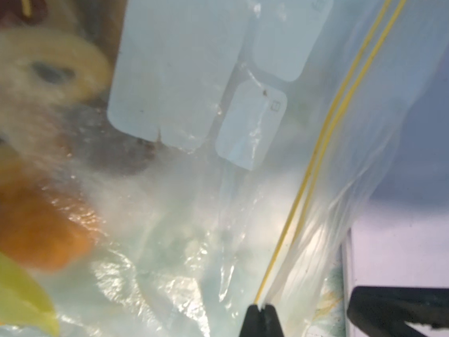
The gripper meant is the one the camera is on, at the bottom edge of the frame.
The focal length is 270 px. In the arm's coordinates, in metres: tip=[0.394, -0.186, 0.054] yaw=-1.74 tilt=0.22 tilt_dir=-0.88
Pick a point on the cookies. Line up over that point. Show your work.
Cookies: pixel (43, 65)
Spot straight below the gripper: (242, 248)
Gap right in the picture ≈ -0.073 m
Gap up in the picture ≈ 0.081 m
Picture right, in the arm's axes = (cos(yaw), sin(yaw)) = (cos(-1.74), sin(-1.74)) = (-0.168, -0.986)
Picture up, in the arm's axes = (-sin(yaw), cos(yaw)) = (0.986, -0.168)
Move = gap right · picture right + gap up · picture up = -0.073 · (-0.168, -0.986) + 0.081 · (0.986, -0.168) = (0.092, 0.058) m
Target = tip + move = (0.394, -0.186) + (0.092, 0.058) = (0.486, -0.128) m
Distance to move = √(0.092² + 0.058²) = 0.109 m
Already lined up (within 0.02 m)? 0.109 ≥ 0.02, so no
